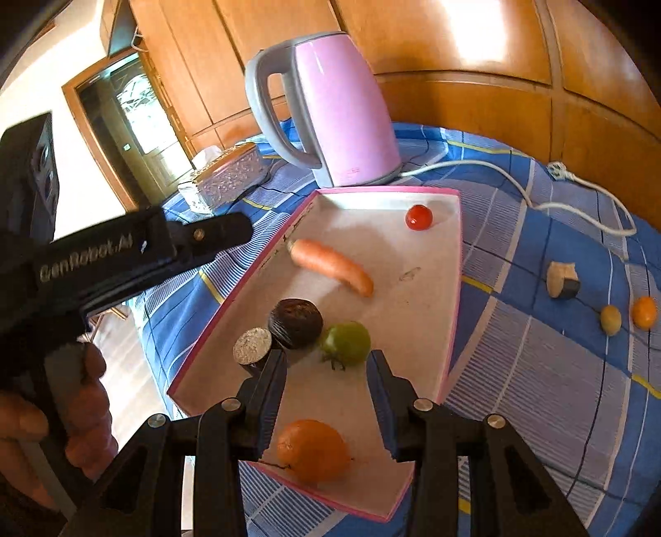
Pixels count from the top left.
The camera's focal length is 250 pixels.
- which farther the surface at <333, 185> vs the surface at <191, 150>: surface at <191, 150>
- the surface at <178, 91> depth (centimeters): 79
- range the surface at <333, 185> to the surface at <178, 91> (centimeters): 116
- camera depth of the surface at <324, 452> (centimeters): 11
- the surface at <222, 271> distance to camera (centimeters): 31
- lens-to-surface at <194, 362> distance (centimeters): 19
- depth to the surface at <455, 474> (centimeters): 5
